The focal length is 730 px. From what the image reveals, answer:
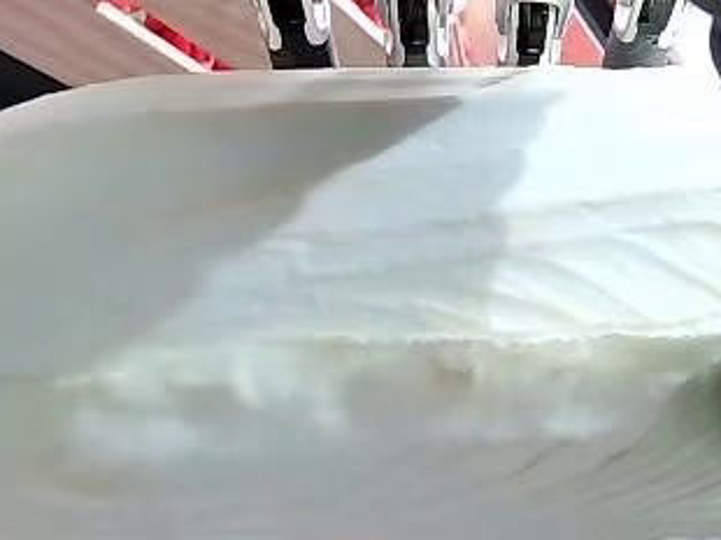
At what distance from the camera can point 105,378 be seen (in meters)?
0.114

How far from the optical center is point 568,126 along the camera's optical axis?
120 millimetres

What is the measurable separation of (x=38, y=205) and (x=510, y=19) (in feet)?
0.339

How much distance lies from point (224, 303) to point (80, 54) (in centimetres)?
30.8

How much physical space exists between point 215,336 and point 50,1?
291 mm

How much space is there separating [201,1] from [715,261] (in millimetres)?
297

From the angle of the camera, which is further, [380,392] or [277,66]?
[277,66]

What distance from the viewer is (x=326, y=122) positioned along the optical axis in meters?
0.126

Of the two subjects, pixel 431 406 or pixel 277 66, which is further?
pixel 277 66

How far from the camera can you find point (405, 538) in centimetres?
12.7

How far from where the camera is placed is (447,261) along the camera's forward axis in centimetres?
11.3

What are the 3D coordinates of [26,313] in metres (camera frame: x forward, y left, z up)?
(0.117, 0.048, -0.006)

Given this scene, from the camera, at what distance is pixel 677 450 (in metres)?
0.111

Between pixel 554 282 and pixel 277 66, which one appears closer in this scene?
pixel 554 282

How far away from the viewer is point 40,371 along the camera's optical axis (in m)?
0.115

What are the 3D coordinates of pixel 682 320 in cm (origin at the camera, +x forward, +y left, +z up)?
(10.6, -4.9, -0.8)

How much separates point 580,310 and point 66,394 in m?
0.076

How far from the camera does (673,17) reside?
15.9 centimetres

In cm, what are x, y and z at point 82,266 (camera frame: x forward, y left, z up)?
(11.9, 4.1, 0.1)

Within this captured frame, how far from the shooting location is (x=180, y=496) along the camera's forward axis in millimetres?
115
